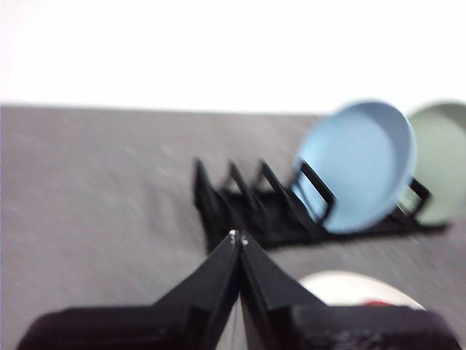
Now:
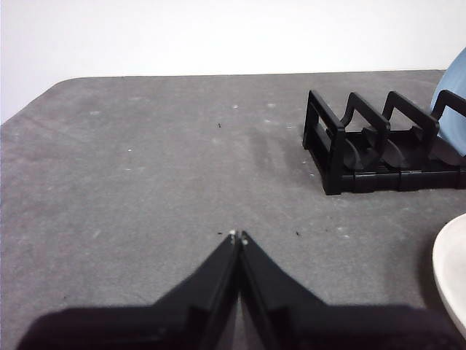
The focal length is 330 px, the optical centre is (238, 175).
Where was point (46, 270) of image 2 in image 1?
out of view
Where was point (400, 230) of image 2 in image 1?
hidden
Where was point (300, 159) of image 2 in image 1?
[188, 218]
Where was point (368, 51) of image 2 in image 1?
[256, 94]
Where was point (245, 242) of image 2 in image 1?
on the gripper
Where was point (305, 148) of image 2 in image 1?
[194, 205]
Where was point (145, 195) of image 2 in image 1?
[33, 272]
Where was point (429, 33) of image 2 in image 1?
[306, 82]
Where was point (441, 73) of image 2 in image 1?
[315, 116]
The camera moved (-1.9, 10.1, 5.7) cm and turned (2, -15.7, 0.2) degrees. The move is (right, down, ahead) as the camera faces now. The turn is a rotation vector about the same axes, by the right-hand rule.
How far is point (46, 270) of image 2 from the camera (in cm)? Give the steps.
In image 1: out of view, so can't triangulate
Estimated depth ≈ 27.5 cm
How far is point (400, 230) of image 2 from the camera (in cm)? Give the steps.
In image 1: hidden, so can't triangulate
Estimated depth ≈ 31.8 cm
